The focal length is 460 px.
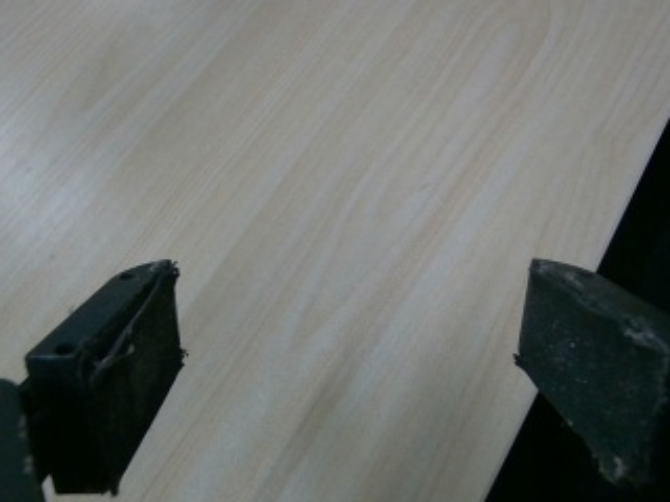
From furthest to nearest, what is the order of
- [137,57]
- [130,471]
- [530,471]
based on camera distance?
[137,57] > [130,471] > [530,471]

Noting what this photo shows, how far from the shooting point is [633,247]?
0.137 metres

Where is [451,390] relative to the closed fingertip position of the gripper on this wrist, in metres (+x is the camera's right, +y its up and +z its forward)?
(0.028, -0.032, 0.015)

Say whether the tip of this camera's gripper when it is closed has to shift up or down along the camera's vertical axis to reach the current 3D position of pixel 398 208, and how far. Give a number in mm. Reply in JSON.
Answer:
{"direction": "up", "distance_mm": 23}

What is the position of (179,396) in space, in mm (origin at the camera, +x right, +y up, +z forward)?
(-51, -48, 146)

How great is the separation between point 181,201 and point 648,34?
188 mm

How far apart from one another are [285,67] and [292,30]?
0.026 metres

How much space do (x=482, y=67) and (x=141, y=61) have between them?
174 millimetres

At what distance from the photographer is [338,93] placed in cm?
19.3

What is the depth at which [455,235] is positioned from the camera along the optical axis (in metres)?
0.151

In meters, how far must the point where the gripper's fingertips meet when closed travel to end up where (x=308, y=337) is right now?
0.040

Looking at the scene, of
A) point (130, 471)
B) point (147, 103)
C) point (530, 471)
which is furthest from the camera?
point (147, 103)

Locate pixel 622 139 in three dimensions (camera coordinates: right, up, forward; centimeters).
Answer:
(9.4, 3.7, 15.3)

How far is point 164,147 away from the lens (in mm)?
203

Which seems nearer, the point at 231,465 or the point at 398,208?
the point at 231,465

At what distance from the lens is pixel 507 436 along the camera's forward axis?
0.121 m

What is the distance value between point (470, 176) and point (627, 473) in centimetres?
10.8

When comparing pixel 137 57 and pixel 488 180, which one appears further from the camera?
pixel 137 57

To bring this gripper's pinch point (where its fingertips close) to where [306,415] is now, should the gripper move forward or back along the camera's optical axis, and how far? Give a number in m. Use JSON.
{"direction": "forward", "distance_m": 0.021}

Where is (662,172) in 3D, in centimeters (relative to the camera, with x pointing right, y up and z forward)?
(10.2, 2.5, 14.6)

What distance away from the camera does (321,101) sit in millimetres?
193

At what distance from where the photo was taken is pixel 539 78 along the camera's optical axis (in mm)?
172

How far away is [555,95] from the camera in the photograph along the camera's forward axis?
167mm

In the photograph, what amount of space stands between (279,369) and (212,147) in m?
0.104

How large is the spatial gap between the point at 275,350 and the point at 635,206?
0.121m

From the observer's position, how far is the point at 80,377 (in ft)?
0.202
